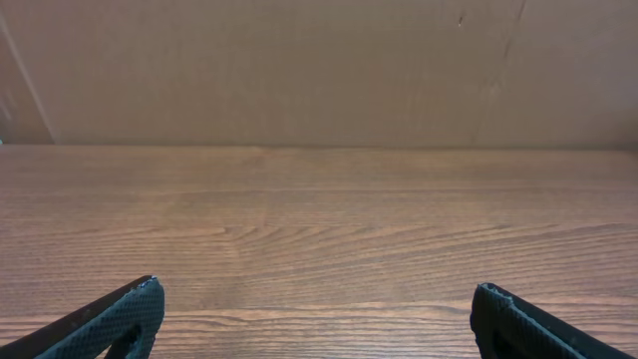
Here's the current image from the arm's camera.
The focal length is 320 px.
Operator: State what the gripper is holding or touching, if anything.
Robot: The gripper isn't holding anything; its two fingers are apart with nothing between them.
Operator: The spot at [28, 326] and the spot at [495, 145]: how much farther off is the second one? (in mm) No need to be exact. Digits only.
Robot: 395
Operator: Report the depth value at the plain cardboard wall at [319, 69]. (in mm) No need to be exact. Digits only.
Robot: 550
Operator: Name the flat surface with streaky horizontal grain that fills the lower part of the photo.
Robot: a wood-grain tabletop
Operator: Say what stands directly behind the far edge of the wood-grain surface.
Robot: a plain brown panel
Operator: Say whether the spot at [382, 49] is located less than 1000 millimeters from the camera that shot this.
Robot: yes
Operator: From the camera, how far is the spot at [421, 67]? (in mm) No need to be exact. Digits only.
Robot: 559
